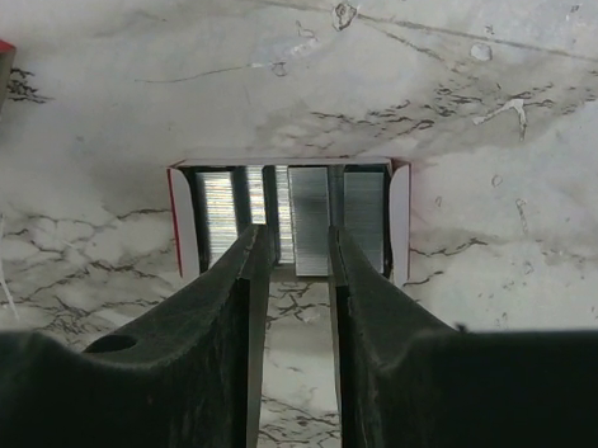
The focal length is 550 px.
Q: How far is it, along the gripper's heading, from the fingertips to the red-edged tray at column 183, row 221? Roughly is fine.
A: 2 cm
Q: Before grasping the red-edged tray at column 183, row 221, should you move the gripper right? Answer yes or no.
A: no
